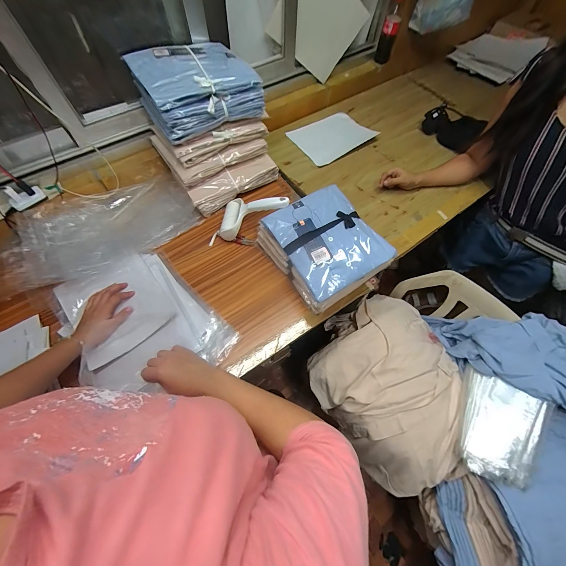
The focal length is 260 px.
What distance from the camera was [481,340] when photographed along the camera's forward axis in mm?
729

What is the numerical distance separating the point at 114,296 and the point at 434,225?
844 mm

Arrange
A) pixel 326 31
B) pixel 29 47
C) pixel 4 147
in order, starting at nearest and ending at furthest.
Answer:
pixel 29 47
pixel 4 147
pixel 326 31

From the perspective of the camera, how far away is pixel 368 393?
2.375 feet

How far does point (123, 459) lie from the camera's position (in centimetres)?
20.9

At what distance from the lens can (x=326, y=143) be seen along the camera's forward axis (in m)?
0.907

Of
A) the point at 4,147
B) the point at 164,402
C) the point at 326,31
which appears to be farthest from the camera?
the point at 326,31

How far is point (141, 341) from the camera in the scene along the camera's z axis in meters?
0.571

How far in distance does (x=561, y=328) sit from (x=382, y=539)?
3.591 feet

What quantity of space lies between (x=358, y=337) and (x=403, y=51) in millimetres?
1126

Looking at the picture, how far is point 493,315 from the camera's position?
2.500ft

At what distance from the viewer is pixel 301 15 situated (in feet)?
2.587

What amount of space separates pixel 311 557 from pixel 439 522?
92.9 centimetres

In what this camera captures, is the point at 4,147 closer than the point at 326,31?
Yes

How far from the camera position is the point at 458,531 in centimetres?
73.0

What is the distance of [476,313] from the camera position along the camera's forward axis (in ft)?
2.594

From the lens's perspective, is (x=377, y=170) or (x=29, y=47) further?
(x=377, y=170)

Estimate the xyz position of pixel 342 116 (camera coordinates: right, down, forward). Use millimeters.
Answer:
(217, -605, 957)

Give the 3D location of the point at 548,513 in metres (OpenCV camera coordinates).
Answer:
(0.613, 0.533, 0.609)

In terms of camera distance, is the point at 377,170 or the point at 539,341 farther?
the point at 377,170

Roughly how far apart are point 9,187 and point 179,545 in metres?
0.851

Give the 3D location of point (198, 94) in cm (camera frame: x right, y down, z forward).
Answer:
(-18.7, -41.9, 58.6)

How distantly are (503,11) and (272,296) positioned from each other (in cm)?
173.7
